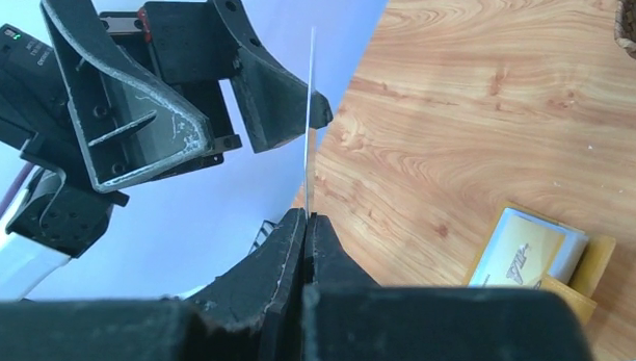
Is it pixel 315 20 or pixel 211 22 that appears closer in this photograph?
pixel 211 22

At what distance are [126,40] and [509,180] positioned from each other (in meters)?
0.343

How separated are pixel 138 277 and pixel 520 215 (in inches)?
24.85

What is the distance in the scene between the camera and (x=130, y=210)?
731 millimetres

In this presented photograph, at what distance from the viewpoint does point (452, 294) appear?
0.034 metres

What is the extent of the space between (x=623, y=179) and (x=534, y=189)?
72 mm

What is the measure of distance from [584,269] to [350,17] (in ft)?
2.020

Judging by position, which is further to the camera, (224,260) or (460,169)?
(224,260)

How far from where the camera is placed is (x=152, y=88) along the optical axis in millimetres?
189

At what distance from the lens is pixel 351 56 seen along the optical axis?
797 mm

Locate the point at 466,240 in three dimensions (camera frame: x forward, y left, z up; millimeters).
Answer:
(435, -145, -59)

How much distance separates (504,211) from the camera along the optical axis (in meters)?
0.396

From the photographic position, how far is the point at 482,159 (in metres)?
0.452

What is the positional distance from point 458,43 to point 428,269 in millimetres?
284

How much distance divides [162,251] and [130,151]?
0.597 meters

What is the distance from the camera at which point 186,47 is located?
0.261 meters

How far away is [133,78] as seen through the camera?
0.635 ft

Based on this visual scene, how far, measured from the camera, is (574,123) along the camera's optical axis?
380 millimetres

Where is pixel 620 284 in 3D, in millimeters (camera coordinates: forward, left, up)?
(308, -212, -73)

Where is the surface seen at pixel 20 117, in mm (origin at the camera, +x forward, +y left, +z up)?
(291, 194, 41)

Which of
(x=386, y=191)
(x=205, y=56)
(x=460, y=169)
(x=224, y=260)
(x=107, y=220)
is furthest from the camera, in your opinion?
(x=224, y=260)

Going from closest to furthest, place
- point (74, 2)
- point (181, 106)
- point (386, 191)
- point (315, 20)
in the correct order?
point (181, 106) → point (74, 2) → point (386, 191) → point (315, 20)

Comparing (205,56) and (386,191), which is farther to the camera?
(386,191)
